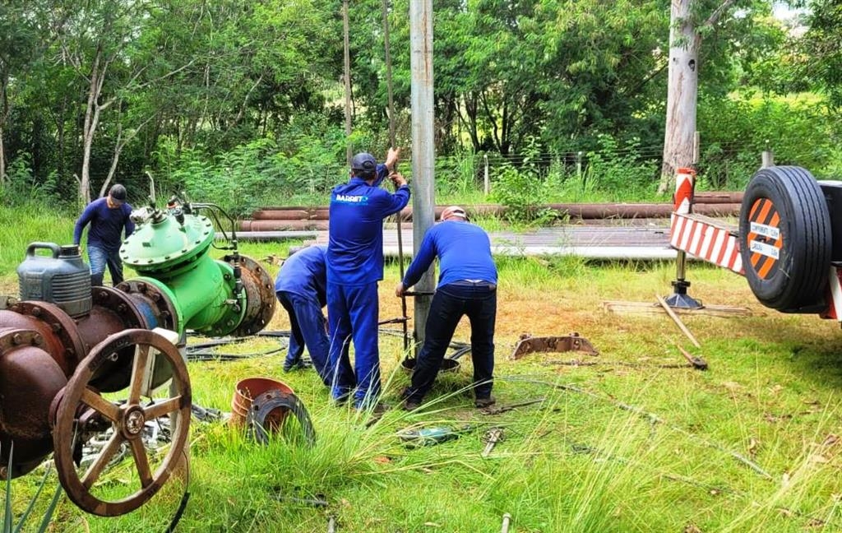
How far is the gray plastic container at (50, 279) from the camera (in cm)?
277.5
